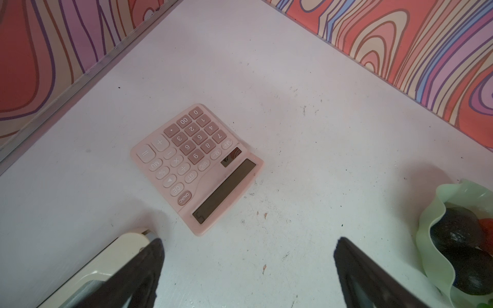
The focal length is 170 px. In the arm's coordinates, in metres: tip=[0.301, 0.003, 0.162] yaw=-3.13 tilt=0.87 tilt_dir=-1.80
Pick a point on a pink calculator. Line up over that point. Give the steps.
Pink calculator: pixel (196, 166)
Where the gripper would land: (215, 235)
Gap right in the image ≈ -0.033 m
Gap up in the image ≈ 0.079 m
Image right, in the arm's axes = (cos(yaw), sin(yaw)) = (cos(-3.13), sin(-3.13)) = (-1.000, -0.012)
Image up, in the arm's axes = (-sin(yaw), cos(yaw)) = (0.012, -1.000)
Move = gap right · image right + gap up · image up = -0.033 · (-1.000, -0.012) + 0.079 · (0.012, -1.000) = (0.034, -0.079) m
Goal = tip + move = (0.301, 0.003) + (0.034, -0.079) = (0.335, -0.076) m
Distance to move = √(0.034² + (-0.079)²) = 0.086 m
Lined up to begin with (within 0.02 m)? 0.086 ≥ 0.02, so no
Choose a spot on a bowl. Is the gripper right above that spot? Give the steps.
Bowl: pixel (429, 221)
Where the gripper would land: (215, 235)
Gap right in the image ≈ 0.324 m
Gap up in the image ≈ 0.013 m
Image right, in the arm's axes = (cos(yaw), sin(yaw)) = (cos(-3.13), sin(-3.13)) = (-1.000, -0.012)
Image up, in the arm's axes = (-sin(yaw), cos(yaw)) = (0.012, -1.000)
Move = gap right · image right + gap up · image up = 0.324 · (-1.000, -0.012) + 0.013 · (0.012, -1.000) = (-0.324, -0.017) m
Goal = tip + move = (0.301, 0.003) + (-0.324, -0.017) = (-0.023, -0.014) m
Distance to move = √((-0.324)² + (-0.017)²) = 0.324 m
Lined up (within 0.02 m)? 0.324 ≥ 0.02, so no
